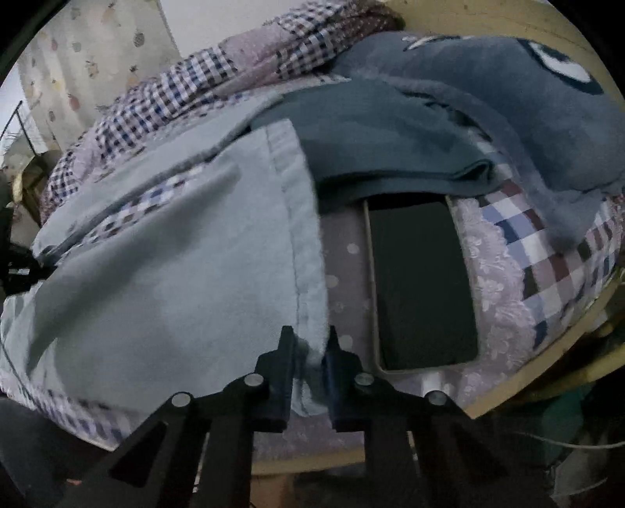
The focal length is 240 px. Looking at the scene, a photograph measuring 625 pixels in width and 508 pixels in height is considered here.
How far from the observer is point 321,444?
123 millimetres

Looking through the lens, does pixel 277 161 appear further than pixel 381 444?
Yes

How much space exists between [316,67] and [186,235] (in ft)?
3.062

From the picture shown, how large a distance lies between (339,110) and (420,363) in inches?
11.00

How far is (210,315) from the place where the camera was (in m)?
0.156

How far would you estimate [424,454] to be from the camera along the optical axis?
49 mm

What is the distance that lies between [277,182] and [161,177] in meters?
0.335

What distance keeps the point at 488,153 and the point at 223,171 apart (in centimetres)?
28.4

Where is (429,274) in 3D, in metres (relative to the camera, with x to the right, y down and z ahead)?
(0.083, 0.003, 0.151)

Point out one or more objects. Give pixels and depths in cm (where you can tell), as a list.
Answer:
- pale trousers (187, 266): 17.5 cm
- checked bedspread (547, 257)
- black tablet (422, 285): 14.8 cm
- folded teal cloth (383, 148): 17.7 cm
- blue-grey plush (527, 105)

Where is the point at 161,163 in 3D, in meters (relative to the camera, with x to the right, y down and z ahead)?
(-0.299, -0.219, 0.385)

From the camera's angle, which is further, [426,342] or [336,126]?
[336,126]

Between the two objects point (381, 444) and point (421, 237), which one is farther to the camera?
point (421, 237)

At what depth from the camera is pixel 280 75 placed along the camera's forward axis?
2.160ft

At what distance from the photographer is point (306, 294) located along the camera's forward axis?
0.119m

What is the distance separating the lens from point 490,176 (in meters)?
0.163

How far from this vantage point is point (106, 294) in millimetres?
163

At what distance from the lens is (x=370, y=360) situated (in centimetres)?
13.5
